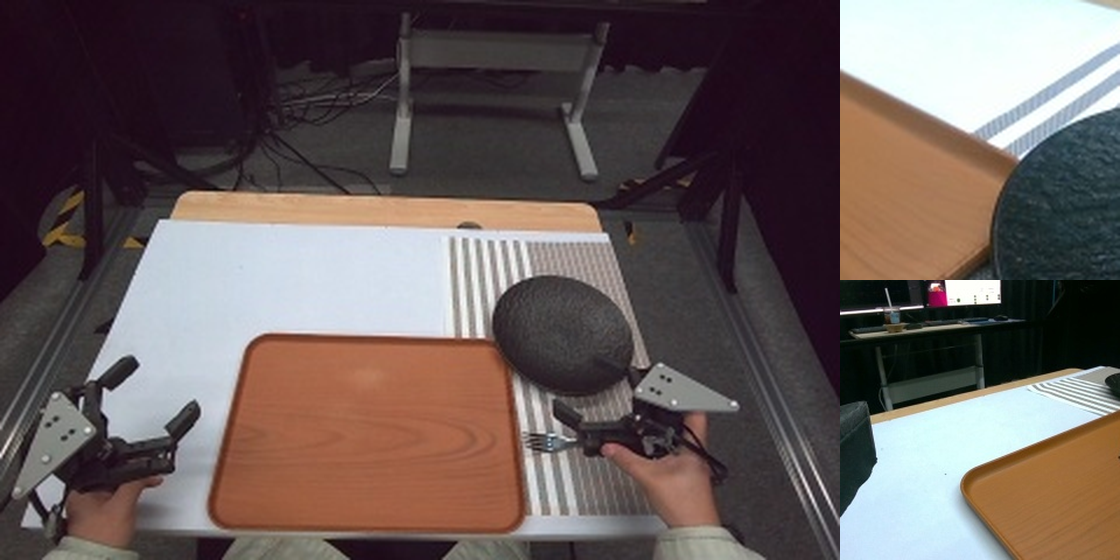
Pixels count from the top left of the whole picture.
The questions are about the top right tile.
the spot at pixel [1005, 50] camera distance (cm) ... 39.3
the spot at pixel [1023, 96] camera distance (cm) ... 33.5
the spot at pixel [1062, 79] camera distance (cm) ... 35.2
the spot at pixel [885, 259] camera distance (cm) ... 21.8
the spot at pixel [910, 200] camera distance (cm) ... 25.0
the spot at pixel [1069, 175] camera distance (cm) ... 23.8
